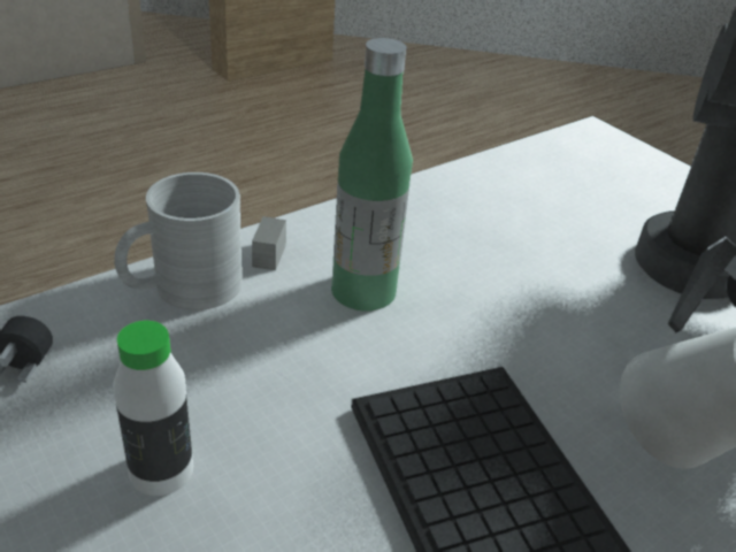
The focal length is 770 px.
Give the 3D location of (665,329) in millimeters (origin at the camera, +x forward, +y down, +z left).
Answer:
(694, 48, -269)

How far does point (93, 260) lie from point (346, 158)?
1805mm

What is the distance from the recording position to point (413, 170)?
109.94 inches

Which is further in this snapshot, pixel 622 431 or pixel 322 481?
pixel 622 431

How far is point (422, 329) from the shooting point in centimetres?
66.9

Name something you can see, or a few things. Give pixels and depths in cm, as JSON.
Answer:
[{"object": "charger", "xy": [23, 345], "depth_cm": 57.7}, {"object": "block", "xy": [268, 243], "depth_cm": 70.2}, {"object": "bottle", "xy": [373, 186], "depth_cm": 60.5}, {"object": "mug", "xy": [190, 245], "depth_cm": 62.5}]

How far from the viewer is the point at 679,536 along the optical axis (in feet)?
1.705

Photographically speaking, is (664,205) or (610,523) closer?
(610,523)

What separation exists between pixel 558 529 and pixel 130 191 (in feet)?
7.485

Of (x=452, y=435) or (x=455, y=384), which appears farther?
(x=455, y=384)

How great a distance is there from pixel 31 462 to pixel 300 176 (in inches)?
87.57

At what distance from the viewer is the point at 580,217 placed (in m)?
0.835

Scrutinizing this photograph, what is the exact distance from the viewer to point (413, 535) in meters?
0.493

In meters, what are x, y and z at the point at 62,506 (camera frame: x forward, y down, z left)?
(0.503, 0.151, 0.200)

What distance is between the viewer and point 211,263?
0.642m

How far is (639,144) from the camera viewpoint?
3.242 ft

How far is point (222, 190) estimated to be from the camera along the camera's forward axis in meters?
0.671

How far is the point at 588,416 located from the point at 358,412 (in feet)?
0.598
